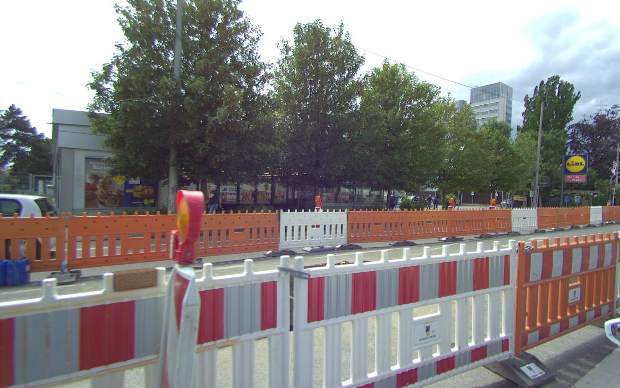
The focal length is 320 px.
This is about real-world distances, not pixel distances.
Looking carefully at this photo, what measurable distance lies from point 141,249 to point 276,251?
3101 mm

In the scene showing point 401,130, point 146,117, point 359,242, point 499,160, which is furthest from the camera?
point 499,160

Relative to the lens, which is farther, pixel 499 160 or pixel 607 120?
pixel 607 120

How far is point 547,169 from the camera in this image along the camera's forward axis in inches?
1682

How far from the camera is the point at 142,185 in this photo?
48.5 feet

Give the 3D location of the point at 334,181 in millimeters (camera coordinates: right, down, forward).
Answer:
(1222, -775, 17924)

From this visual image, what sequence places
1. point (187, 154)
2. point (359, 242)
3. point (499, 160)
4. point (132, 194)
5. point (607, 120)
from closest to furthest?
1. point (359, 242)
2. point (187, 154)
3. point (132, 194)
4. point (499, 160)
5. point (607, 120)

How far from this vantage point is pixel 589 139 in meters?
70.7

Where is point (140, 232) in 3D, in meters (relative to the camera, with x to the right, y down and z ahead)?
(-3.43, 0.70, 6.34)

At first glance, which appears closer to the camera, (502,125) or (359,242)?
(359,242)

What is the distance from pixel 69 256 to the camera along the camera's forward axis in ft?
18.5

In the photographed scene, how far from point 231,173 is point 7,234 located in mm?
8549

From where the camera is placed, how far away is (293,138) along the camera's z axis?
16.3 m

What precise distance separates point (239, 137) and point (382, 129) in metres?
8.66

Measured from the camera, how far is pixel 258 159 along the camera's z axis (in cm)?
1690

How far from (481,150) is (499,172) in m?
5.52

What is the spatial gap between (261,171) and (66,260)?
28.6ft

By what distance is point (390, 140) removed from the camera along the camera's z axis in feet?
62.4

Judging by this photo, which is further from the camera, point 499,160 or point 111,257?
point 499,160

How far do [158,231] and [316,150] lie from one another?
1204 centimetres

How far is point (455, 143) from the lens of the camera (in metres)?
23.0

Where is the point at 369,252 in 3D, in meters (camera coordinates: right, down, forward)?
(1.57, 1.46, 8.71)

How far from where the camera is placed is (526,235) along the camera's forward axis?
12571mm
